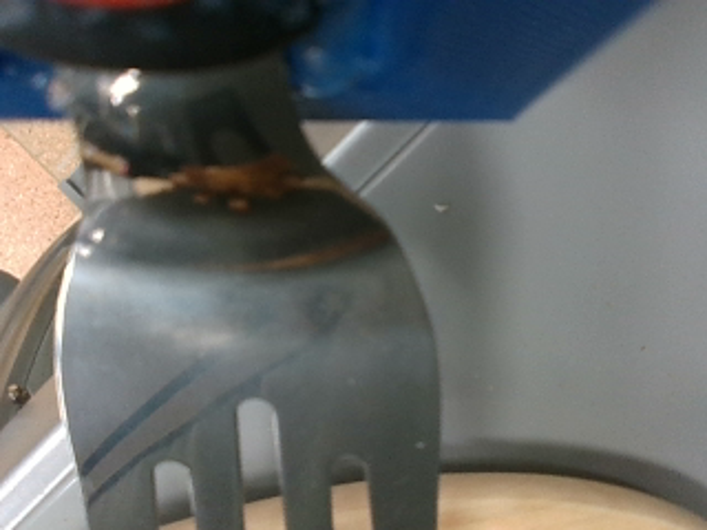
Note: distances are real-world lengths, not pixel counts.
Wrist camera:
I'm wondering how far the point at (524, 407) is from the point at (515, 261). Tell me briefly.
Around 1.3 inches, point to point.
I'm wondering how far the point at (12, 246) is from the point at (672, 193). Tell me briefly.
Around 14.6 inches, point to point.
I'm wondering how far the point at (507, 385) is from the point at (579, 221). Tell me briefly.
Around 1.5 inches, point to point.
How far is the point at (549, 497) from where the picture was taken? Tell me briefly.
Around 5.2 inches.
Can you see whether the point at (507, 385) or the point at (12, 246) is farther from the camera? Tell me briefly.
It's the point at (12, 246).
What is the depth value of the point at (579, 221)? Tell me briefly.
That's 5.1 inches.
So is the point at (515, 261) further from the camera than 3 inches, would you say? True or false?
true
